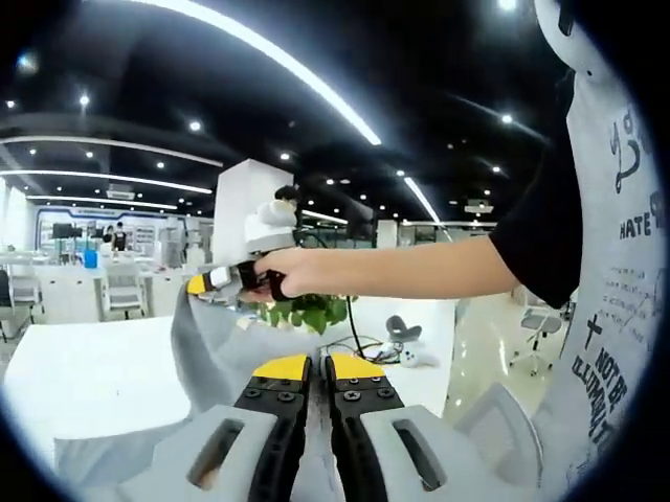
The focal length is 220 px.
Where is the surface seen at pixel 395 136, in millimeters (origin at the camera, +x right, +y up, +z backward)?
(1067, 1883, -3062)

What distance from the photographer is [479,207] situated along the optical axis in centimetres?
495.4

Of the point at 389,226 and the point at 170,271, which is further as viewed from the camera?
the point at 389,226

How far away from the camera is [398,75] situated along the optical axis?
180.7cm

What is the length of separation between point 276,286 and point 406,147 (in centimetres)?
386.5

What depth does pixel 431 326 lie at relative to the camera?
1.044 metres

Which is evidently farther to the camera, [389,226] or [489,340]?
[389,226]

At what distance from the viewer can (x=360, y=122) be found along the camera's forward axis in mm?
2177

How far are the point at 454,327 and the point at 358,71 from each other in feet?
8.441

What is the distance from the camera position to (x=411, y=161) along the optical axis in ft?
12.383

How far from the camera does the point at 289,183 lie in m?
4.088

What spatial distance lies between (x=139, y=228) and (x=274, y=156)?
14.650 feet

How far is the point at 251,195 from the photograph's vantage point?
134.09 inches

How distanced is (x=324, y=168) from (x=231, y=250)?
2396 millimetres

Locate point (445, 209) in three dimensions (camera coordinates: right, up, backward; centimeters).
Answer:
(331.6, 127.7, -557.0)

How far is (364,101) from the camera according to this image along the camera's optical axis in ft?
7.687

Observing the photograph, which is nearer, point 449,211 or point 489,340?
point 489,340

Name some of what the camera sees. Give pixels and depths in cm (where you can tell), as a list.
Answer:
- grey towel [216, 350]
- white table [94, 377]
- potted green plant [309, 312]: 79.6 cm
